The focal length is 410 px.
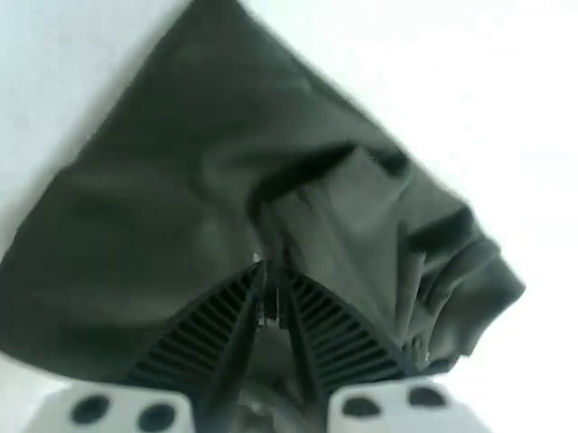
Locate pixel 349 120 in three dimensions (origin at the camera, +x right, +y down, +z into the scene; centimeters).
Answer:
(2.8, -3.8, 17.5)

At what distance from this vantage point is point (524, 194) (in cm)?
19.6

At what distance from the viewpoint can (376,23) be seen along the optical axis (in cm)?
17.5

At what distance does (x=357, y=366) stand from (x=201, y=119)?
117 millimetres

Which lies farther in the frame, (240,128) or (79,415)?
(240,128)

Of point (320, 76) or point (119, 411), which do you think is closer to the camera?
point (119, 411)

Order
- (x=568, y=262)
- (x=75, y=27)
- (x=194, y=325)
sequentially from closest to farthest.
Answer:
(x=194, y=325) < (x=75, y=27) < (x=568, y=262)

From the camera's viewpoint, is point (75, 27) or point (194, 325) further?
point (75, 27)

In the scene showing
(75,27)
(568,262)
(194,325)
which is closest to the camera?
(194,325)

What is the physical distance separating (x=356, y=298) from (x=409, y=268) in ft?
0.092

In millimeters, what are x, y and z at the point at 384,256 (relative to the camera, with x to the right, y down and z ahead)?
(45, 21, 186)

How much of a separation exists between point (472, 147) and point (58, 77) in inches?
7.13

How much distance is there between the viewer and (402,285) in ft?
0.615

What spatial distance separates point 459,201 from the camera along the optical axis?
190 mm

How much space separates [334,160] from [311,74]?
0.123ft

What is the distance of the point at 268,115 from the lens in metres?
0.167

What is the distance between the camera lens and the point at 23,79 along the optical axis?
6.53 inches

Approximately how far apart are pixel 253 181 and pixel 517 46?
0.433ft

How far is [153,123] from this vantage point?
0.166m

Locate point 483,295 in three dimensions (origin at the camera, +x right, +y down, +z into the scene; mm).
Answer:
(94, 40, 194)

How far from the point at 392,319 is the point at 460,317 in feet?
0.111

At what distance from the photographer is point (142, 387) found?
79 millimetres

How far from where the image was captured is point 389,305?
0.617 ft
